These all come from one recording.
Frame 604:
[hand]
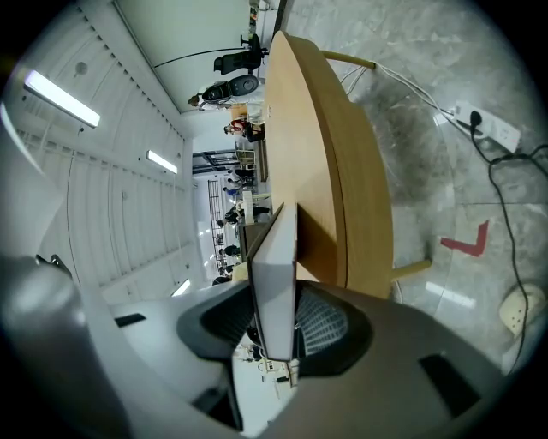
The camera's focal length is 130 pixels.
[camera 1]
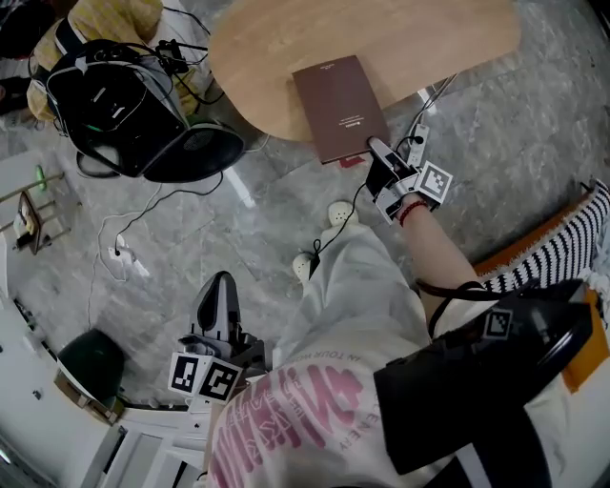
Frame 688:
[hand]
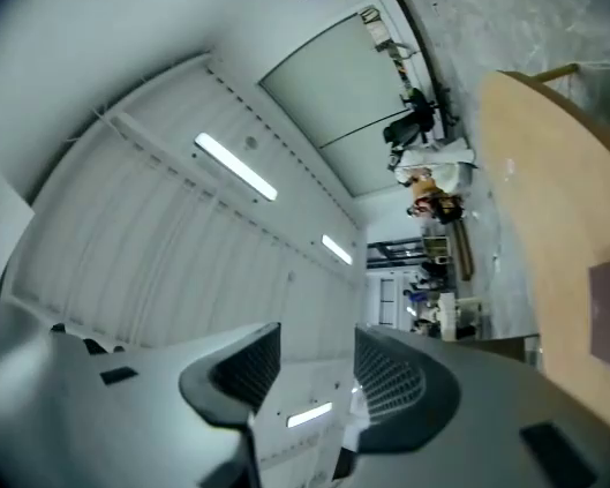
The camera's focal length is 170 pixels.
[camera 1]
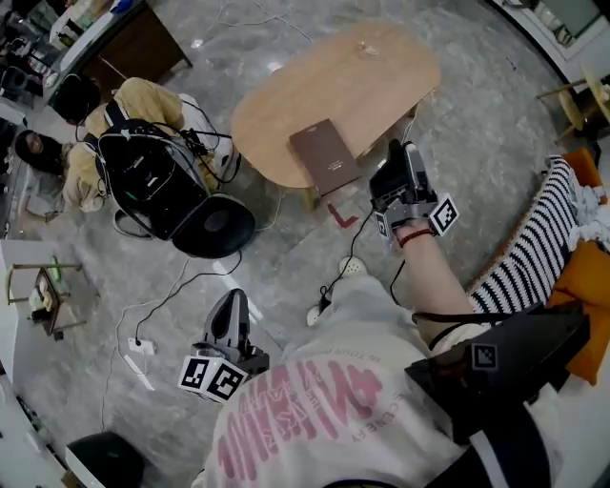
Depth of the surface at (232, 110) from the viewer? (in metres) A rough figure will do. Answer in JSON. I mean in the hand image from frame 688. {"result_m": 2.1}
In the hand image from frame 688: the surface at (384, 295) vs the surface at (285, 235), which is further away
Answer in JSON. {"result": "surface at (384, 295)"}
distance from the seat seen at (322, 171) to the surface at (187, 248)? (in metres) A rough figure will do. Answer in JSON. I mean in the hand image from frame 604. {"result_m": 4.1}
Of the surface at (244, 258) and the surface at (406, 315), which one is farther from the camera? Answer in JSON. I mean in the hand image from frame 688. {"result": "surface at (406, 315)"}
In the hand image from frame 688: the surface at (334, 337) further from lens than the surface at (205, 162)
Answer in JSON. {"result": true}
